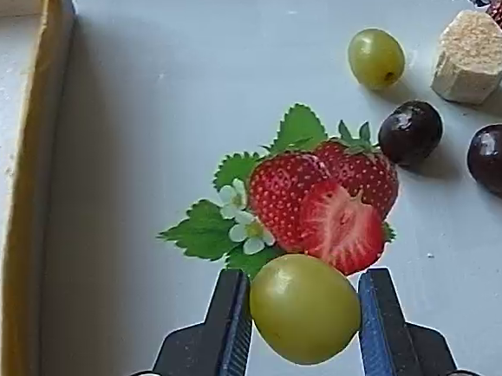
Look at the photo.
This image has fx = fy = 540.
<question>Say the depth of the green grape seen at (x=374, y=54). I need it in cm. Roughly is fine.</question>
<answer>22 centimeters.</answer>
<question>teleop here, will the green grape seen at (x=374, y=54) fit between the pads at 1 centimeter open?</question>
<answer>Nope.</answer>
